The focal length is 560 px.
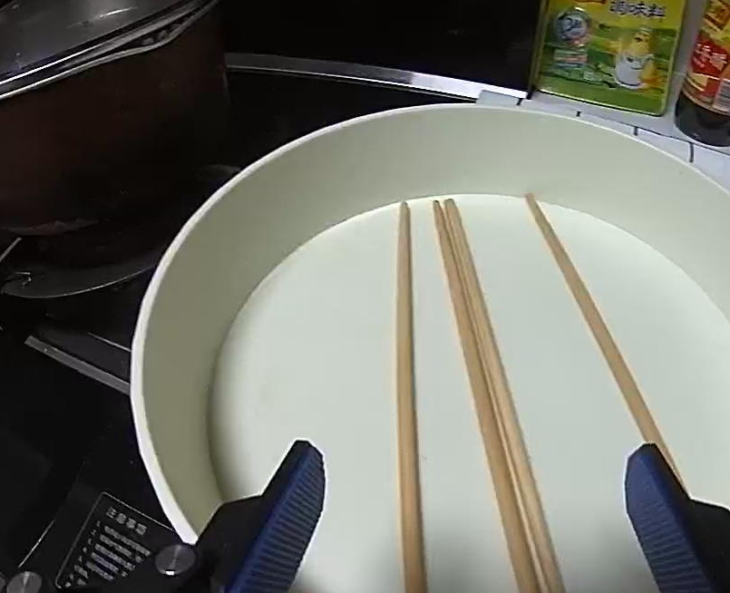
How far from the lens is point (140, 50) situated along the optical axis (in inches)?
8.91

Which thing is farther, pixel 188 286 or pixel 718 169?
pixel 718 169

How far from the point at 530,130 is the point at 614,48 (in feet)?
0.750

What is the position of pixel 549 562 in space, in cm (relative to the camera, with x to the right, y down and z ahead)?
(6.5, 9.9, 18.0)

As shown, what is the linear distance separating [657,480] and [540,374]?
0.491 feet

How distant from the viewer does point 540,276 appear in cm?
28.1

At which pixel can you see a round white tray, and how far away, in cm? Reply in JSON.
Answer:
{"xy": [168, 336], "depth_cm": 21.4}

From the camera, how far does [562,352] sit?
247 millimetres

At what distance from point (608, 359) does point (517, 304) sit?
0.054 metres

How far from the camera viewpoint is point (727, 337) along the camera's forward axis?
0.245 m

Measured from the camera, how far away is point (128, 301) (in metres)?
0.298

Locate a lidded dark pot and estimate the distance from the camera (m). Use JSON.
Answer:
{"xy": [86, 92], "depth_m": 0.226}

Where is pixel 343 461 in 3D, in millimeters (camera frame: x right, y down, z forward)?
(-10, 66, 219)

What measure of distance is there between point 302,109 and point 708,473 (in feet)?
1.411

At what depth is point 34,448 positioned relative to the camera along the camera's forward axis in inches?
10.08

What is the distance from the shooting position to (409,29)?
468mm

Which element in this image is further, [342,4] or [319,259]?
[342,4]

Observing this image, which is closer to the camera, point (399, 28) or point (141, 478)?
point (141, 478)

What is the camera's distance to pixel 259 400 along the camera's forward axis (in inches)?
9.49
